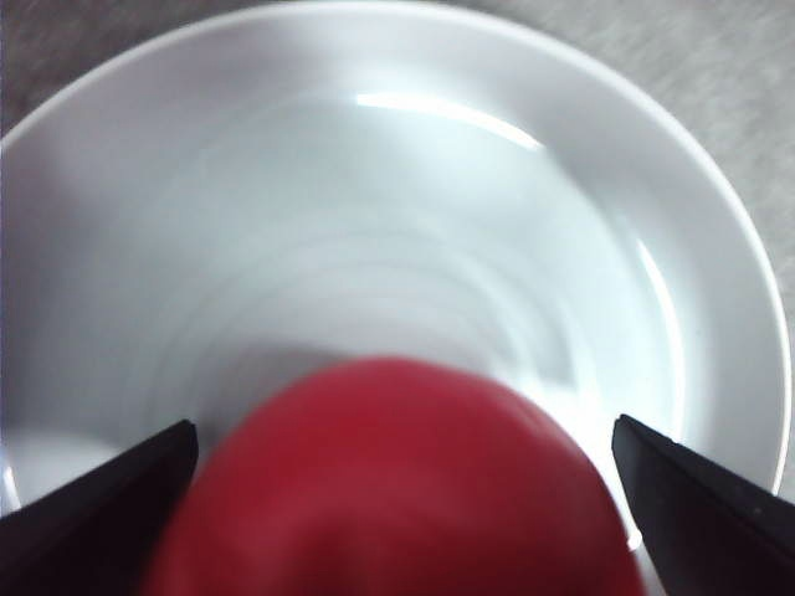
Tell me how to nudge the arm so it's aiming right at the plate at <374, 185>. I need it in m.
Adjust 0.008 meters left and 0.052 meters up.

Quick sanity check: is the tomato at <398, 498> closer than 0.05 meters to the end effector tips? Answer yes or no.
Yes

How far ahead of the fingertips, along the gripper's axis, is the plate at <374, 185>? I need it in m.
0.015 meters along the approach axis.

